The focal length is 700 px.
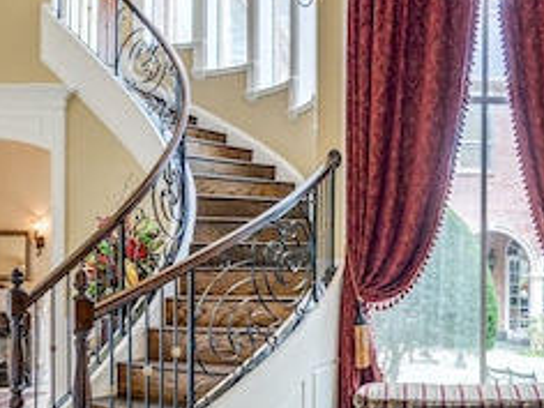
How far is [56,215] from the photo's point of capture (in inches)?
262

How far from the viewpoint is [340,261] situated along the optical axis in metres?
4.60

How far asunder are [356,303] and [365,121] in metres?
1.18

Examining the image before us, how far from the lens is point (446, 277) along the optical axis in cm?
474

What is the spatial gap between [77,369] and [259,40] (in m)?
4.55

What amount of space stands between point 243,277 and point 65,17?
133 inches

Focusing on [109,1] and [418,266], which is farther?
[109,1]

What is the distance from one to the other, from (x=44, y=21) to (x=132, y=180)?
5.10ft

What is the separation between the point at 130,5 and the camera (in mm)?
6491

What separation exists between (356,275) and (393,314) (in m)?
0.56

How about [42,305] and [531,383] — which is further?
[42,305]

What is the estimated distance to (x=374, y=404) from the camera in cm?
403

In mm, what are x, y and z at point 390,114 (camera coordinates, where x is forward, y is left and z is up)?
(4520, -774, 579)

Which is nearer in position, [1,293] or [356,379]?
[356,379]

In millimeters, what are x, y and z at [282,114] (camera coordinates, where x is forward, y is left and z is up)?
(6586, -137, 801)

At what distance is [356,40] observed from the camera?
4.67 m

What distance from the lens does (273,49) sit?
23.7ft

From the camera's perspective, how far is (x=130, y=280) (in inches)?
218

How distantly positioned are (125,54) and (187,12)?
1.70m

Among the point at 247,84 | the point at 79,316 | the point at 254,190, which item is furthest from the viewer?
the point at 247,84

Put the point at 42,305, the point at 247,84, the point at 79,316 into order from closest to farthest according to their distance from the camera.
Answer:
the point at 79,316
the point at 247,84
the point at 42,305

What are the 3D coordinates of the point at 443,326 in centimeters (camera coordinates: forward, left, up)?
(474, -119, -86)

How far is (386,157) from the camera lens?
14.8 feet
